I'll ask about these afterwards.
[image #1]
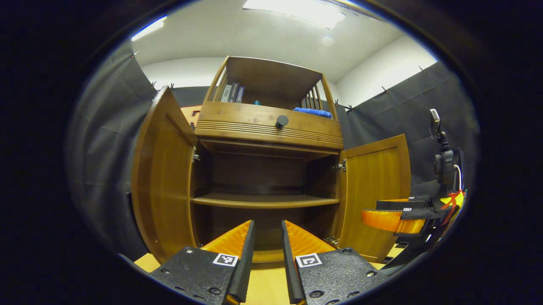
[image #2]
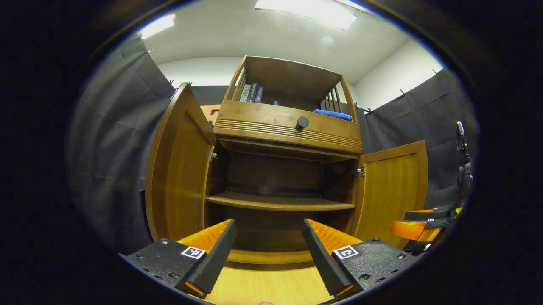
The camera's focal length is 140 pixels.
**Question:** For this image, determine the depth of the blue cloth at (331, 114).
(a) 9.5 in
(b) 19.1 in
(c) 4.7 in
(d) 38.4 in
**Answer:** (b) 19.1 in

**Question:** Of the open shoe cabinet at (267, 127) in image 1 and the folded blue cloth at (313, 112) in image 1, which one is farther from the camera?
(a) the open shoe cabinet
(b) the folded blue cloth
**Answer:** (b) the folded blue cloth

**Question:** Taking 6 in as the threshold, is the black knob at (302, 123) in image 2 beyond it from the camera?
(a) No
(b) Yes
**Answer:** (b) Yes

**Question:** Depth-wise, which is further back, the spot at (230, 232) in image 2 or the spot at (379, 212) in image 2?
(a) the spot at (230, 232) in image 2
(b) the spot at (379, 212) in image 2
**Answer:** (b) the spot at (379, 212) in image 2

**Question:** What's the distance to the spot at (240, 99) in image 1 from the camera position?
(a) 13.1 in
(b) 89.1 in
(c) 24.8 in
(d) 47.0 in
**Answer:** (c) 24.8 in

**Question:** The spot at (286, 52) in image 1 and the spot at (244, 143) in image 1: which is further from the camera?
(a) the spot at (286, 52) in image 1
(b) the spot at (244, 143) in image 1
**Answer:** (a) the spot at (286, 52) in image 1

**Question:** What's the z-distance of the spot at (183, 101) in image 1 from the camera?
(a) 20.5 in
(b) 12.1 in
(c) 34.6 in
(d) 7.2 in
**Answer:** (c) 34.6 in

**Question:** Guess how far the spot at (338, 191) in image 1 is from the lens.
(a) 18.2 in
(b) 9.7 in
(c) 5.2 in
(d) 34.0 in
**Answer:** (a) 18.2 in

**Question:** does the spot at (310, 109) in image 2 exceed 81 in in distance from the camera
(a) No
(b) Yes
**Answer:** (a) No

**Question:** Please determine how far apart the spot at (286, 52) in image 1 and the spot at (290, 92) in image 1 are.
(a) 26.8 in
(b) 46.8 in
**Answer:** (b) 46.8 in

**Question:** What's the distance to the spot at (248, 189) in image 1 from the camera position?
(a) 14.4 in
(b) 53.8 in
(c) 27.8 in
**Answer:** (c) 27.8 in

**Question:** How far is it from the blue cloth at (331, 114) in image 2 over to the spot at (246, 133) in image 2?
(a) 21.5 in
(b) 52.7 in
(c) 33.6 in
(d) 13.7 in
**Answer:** (d) 13.7 in

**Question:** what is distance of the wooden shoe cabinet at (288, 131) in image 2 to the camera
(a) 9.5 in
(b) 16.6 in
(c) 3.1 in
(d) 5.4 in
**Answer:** (b) 16.6 in

